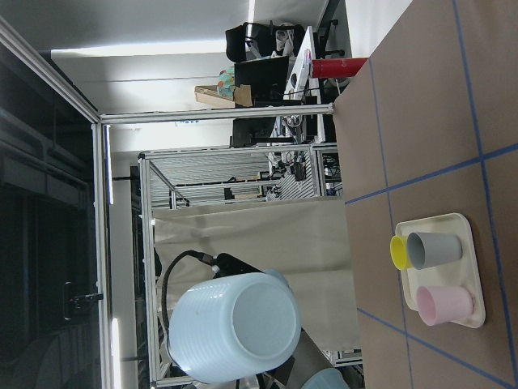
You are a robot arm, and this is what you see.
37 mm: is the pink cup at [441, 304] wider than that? Yes
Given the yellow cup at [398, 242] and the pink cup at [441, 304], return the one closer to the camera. The nearer one is the pink cup.
